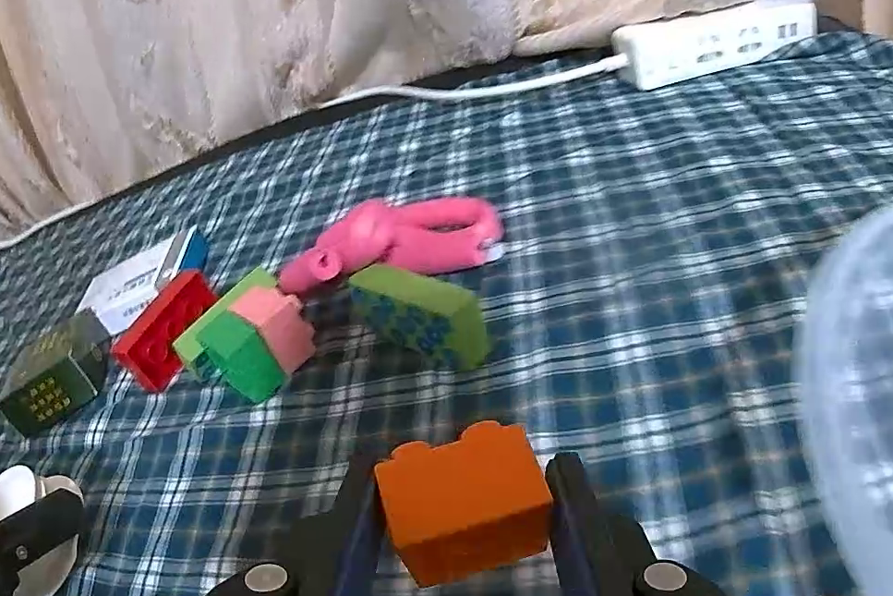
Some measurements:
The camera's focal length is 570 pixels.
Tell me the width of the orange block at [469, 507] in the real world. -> 3.1 centimetres.
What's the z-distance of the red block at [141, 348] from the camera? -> 26.0 centimetres.
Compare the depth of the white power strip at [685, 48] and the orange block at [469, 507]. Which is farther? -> The white power strip.
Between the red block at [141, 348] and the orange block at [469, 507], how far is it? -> 23.3 centimetres.
